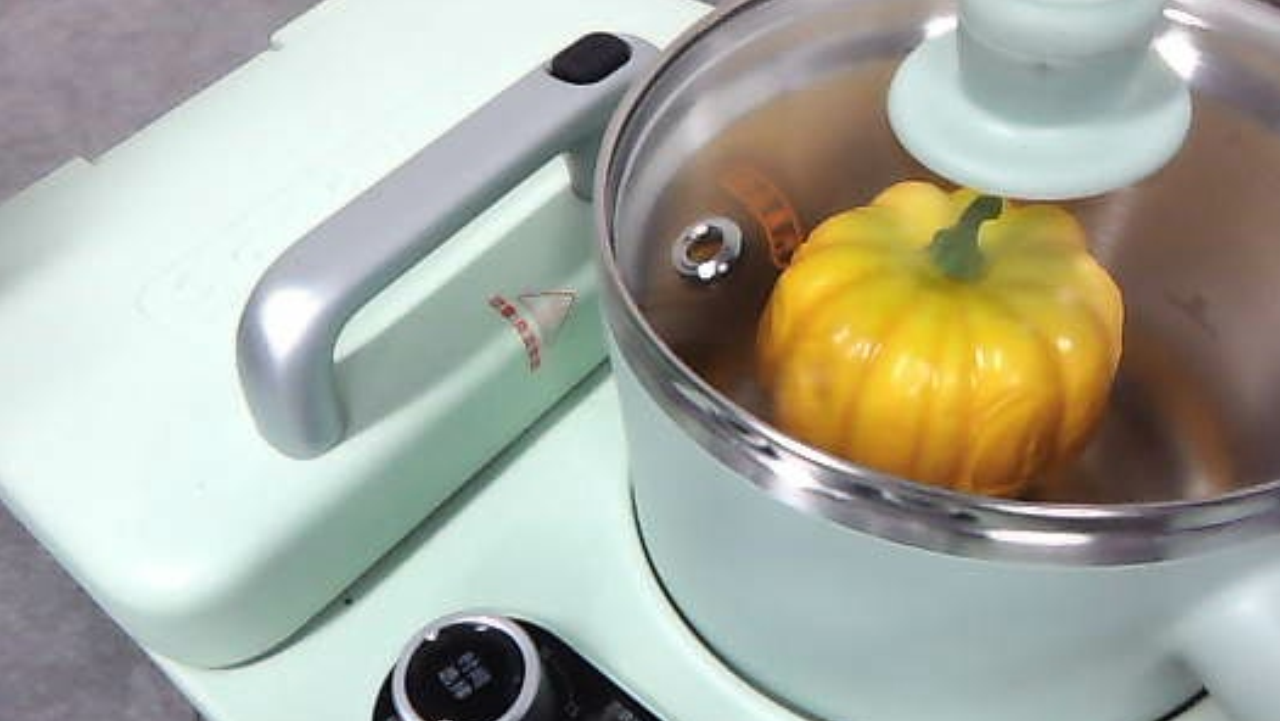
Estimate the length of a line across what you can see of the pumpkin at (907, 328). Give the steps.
Actual size ≈ 7.7 cm
Endpoints: (769, 299), (1115, 372)
Size in the image = √((1115 − 769)² + (372 − 299)²) = 354 px
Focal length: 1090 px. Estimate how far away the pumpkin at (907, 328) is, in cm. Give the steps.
Distance = focal length × actual size ÷ size in the image = 1090 × 7.7 ÷ 354 = 23.7 cm
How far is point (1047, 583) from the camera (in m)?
0.175
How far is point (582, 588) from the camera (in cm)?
27.2
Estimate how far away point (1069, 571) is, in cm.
17.2
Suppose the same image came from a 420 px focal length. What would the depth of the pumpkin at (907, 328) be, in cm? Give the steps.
Distance = focal length × actual size ÷ size in the image = 420 × 7.7 ÷ 354 = 9.1 cm
